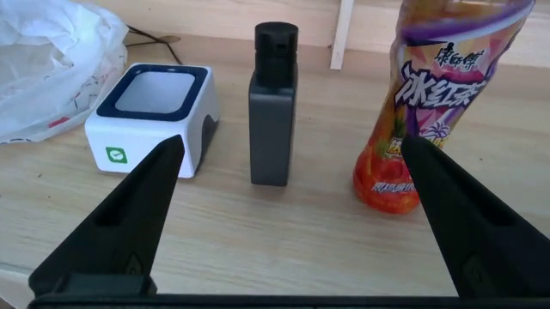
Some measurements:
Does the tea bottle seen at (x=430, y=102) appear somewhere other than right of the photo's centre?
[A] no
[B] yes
A

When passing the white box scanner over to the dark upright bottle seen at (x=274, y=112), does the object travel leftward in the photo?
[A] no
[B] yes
A

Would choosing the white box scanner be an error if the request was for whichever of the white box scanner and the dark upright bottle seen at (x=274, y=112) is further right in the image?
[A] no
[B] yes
B

